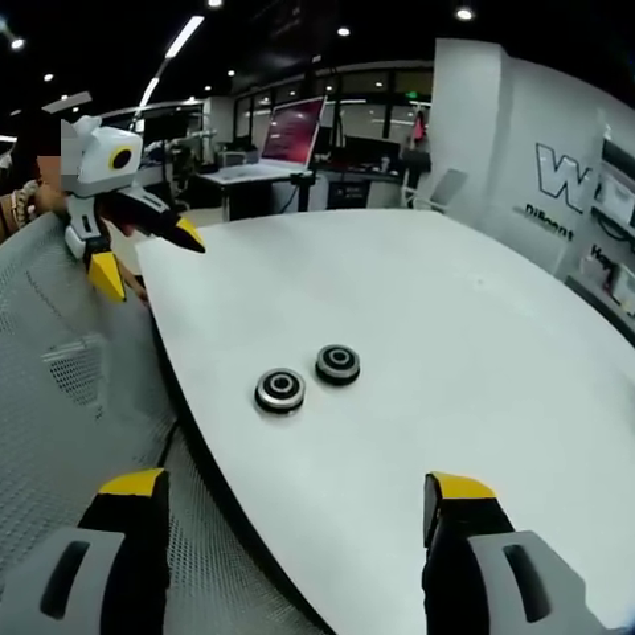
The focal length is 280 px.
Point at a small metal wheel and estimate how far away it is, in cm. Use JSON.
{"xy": [281, 389], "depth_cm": 23.4}
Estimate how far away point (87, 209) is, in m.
0.191
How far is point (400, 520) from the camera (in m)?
0.165
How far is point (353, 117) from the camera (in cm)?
283.0
